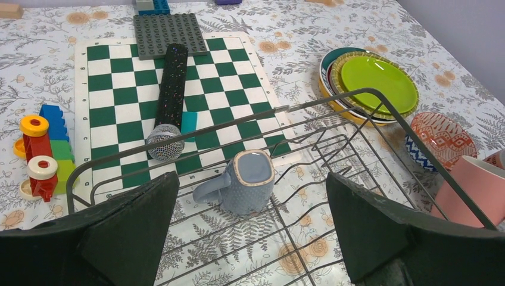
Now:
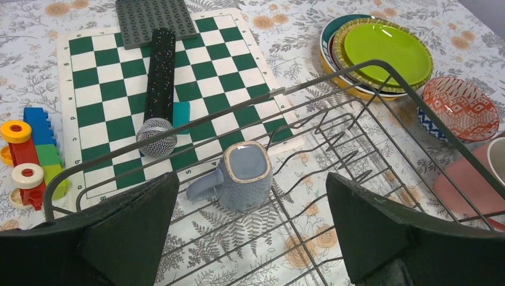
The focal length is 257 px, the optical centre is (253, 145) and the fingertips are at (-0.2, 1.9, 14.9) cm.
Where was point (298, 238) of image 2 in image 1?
[292, 246]
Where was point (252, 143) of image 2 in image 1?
[259, 152]
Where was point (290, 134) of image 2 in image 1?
[288, 149]
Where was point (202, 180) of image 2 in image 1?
[208, 183]
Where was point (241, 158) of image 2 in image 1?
[248, 164]
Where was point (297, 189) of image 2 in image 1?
[292, 201]
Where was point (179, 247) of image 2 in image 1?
[179, 247]
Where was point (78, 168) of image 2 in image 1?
[91, 164]
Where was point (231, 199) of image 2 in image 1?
[235, 202]
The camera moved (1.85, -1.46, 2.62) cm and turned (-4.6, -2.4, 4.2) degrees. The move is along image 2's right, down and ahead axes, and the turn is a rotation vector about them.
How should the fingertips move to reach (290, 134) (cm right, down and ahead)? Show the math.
Match in image 1: (288, 149)
Lens distortion: small
Corrected for the turn = (288, 149) rotated by (4.6, 2.4, -4.2) degrees = (299, 125)
Shift in x = 299 - 290 = 9 px, too small to triangulate
Estimated depth: about 39.7 cm
Right of the camera = (x - centre x) * depth / focal length = (290 - 253) * 39.7 / 257 = 5.7 cm
Down from the camera = (y - centre y) * depth / focal length = (134 - 145) * 39.7 / 257 = -1.7 cm
Offset = (right, down, depth) - fingertips = (5.7, -1.7, 39.7) - (-0.2, 1.9, 14.9) = (5.9, -3.6, 24.8) cm
Would the fingertips close on that exact spot? no
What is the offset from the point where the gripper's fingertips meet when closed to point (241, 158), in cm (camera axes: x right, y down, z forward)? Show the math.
Match in image 1: (248, 164)
Lens distortion: small
Corrected for the turn = (248, 164) rotated by (4.6, 2.4, -4.2) degrees = (259, 143)
Shift in x = 259 - 241 = 18 px
Pixels from centre = 259 - 253 = 6 px
Depth = (focal length * move right - pixels from centre * move ahead) / shift = (257 * 1.85 - 6 * 2.62) / 18 = (475.45 - 15.72) / 18 = 459.73 / 18 = 25.5 cm
Right of the camera = (x - centre x) * depth / focal length = (241 - 253) * 25.5 / 257 = -1.2 cm
Down from the camera = (y - centre y) * depth / focal length = (158 - 145) * 25.5 / 257 = 1.3 cm
Offset = (right, down, depth) - fingertips = (-1.2, 1.3, 25.5) - (-0.2, 1.9, 14.9) = (-1.0, -0.6, 10.6) cm
Would the fingertips close on that exact spot? no
